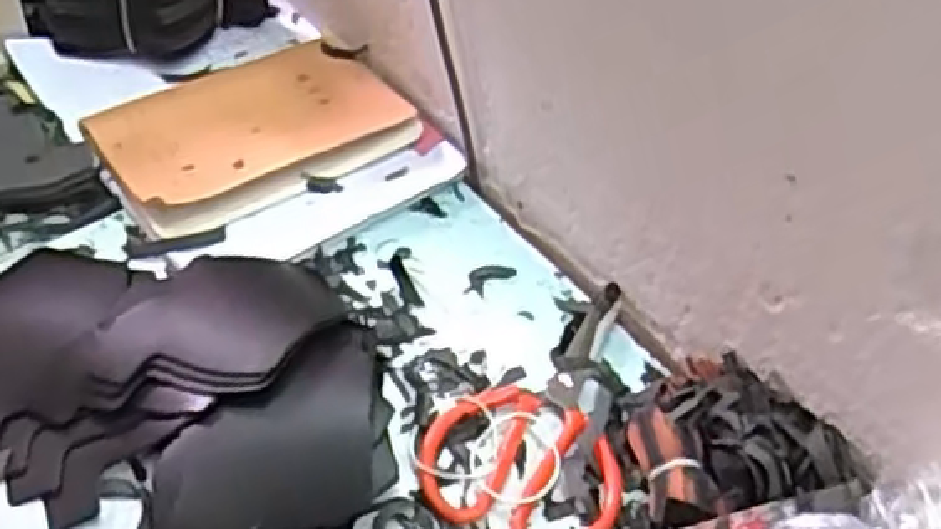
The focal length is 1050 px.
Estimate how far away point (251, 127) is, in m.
0.744
